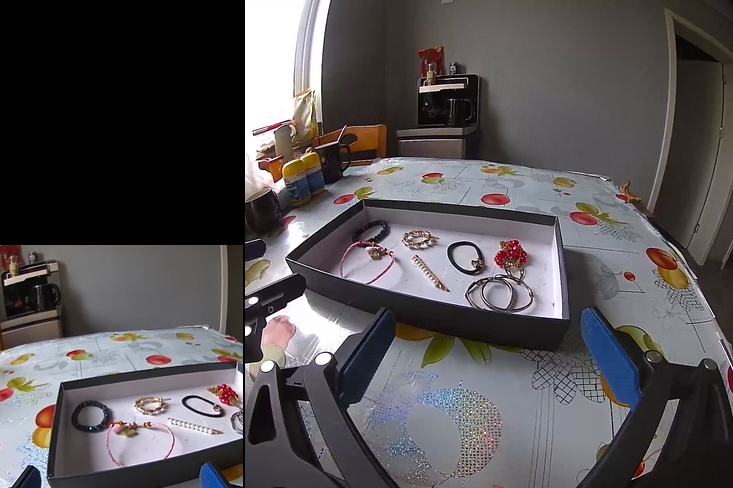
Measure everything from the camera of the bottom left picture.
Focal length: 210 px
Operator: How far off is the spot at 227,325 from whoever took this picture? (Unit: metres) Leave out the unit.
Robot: 1.978
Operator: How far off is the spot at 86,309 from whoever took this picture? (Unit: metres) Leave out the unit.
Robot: 1.438
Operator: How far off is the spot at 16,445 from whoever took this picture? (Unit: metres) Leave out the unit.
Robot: 0.223
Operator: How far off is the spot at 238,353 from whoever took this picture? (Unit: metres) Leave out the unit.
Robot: 0.485
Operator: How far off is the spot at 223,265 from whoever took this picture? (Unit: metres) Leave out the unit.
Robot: 1.462
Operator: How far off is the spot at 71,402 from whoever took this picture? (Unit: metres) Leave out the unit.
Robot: 0.290
